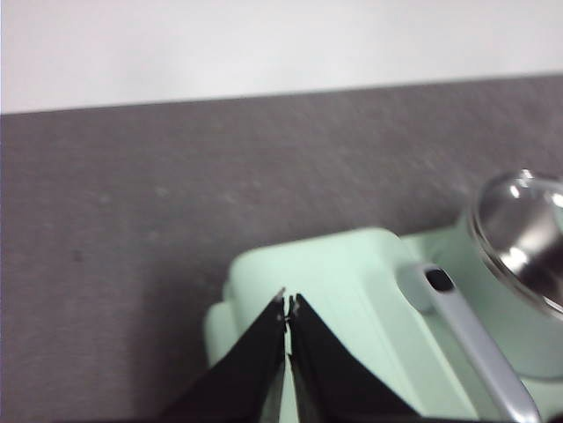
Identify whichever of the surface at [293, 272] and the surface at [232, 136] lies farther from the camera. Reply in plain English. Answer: The surface at [232, 136], I'd say.
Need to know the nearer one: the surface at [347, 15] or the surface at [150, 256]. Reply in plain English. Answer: It looks like the surface at [150, 256] is nearer.
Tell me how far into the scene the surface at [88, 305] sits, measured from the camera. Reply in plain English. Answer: I'd say 38.5 cm.
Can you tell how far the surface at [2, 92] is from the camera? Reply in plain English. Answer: The depth is 53.6 cm.
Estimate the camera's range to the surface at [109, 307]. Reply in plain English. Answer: The depth is 38.5 cm.
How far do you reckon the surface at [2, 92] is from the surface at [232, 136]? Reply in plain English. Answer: I get 31.0 cm.
